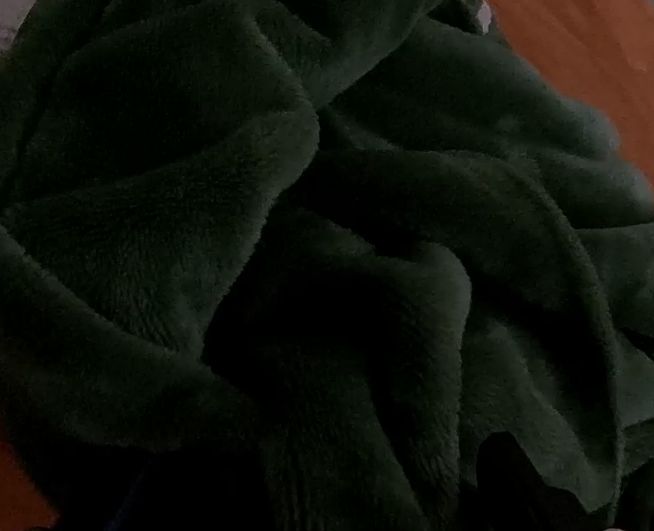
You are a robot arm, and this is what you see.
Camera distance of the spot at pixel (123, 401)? Approximately 9.5 centimetres
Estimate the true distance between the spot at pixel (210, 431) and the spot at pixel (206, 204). Approximately 4.9 centimetres
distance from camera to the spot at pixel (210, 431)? Approximately 9.9 centimetres
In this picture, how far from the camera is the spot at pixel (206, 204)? Approximately 11.1 centimetres
